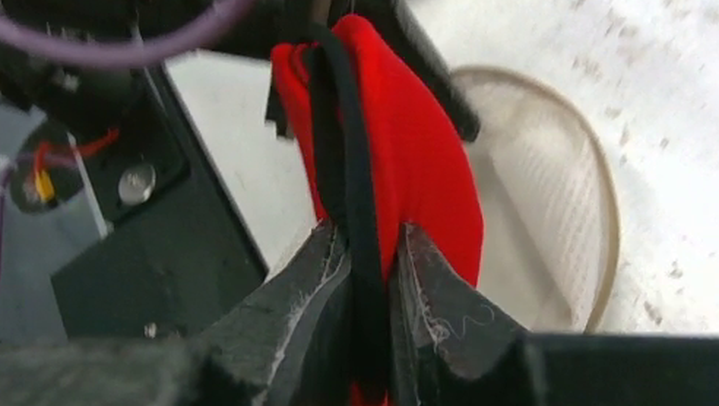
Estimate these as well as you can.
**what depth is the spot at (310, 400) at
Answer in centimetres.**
7.3

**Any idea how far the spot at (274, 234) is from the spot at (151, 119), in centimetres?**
14.5

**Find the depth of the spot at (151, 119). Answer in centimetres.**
46.8

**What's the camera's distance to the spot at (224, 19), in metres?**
0.197

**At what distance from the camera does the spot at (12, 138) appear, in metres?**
0.530

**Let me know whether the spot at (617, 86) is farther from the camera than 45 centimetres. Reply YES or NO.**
NO

